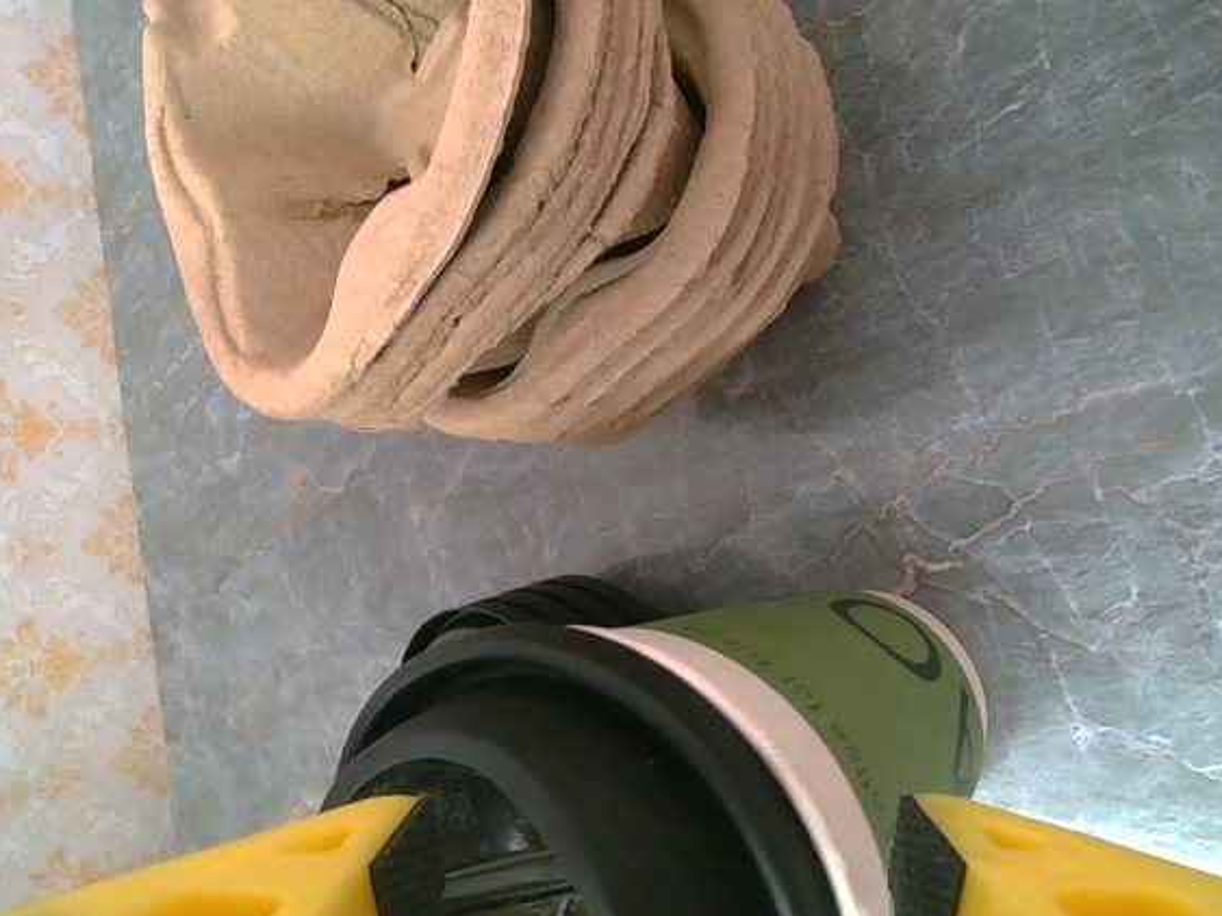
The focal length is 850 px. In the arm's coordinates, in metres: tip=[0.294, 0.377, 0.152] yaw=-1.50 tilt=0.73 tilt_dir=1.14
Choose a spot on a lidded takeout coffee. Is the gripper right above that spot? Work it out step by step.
Lidded takeout coffee: pixel (828, 673)
Where the gripper would land: (1018, 608)
Offset right in the image ≈ -0.017 m
Offset up in the image ≈ -0.004 m
Image right, in the arm's axes = (cos(yaw), sin(yaw)) = (cos(-1.50), sin(-1.50)) = (0.071, -0.997)
Image up, in the arm's axes = (-sin(yaw), cos(yaw)) = (0.997, 0.071)
Move = offset right × image right + offset up × image up = -0.017 × (0.071, -0.997) + (-0.004) × (0.997, 0.071) = (-0.005, 0.017) m
Target = tip + move = (0.294, 0.377) + (-0.005, 0.017) = (0.289, 0.394) m
Distance to move = √((-0.005)² + 0.017²) = 0.018 m
Lined up (within 0.02 m)? 0.018 < 0.02, so yes
